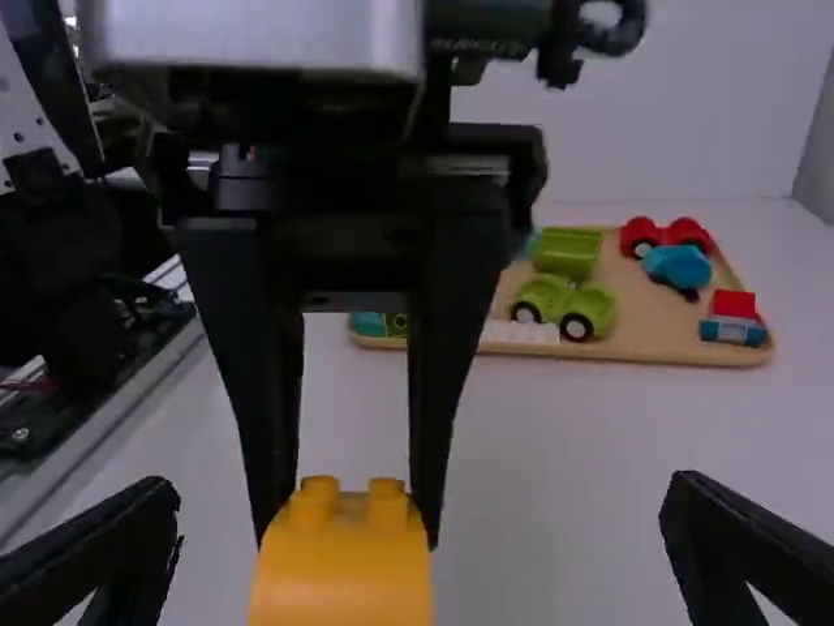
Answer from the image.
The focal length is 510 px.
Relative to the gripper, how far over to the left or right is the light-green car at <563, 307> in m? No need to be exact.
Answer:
Right by 0.13 meters.
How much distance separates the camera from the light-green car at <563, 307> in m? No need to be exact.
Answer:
0.47 meters.
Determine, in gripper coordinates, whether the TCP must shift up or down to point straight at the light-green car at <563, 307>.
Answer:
Down.
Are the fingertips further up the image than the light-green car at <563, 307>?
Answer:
No.
